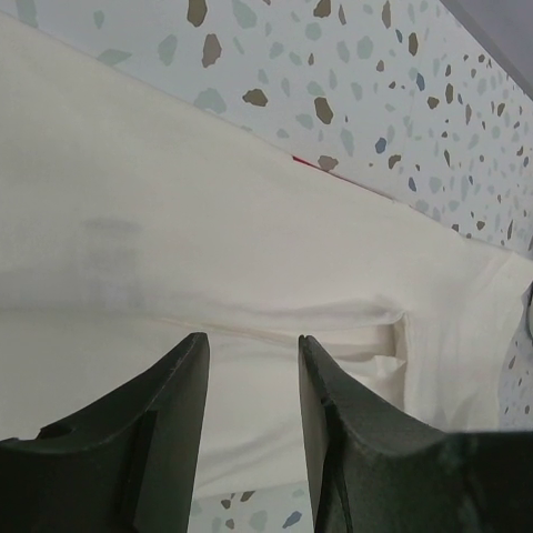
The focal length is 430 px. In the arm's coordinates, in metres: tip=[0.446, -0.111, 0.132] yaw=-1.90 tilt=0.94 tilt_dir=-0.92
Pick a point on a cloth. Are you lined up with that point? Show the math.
Cloth: pixel (77, 191)
Spot straight below the gripper: (128, 295)
Error right in the image ≈ -0.025 m
Error up in the image ≈ 0.056 m
Image right, in the arm's axes = (cos(yaw), sin(yaw)) = (cos(-1.90), sin(-1.90)) = (-0.323, -0.946)
Image up, in the arm's axes = (-sin(yaw), cos(yaw)) = (0.946, -0.323)
Move = error right · image right + error up · image up = -0.025 · (-0.323, -0.946) + 0.056 · (0.946, -0.323) = (0.061, 0.006) m
Target = tip + move = (0.446, -0.111) + (0.061, 0.006) = (0.507, -0.105) m
Length of the move = √(0.061² + 0.006²) = 0.061 m
Lined up (within 0.02 m)? 0.061 ≥ 0.02, so no
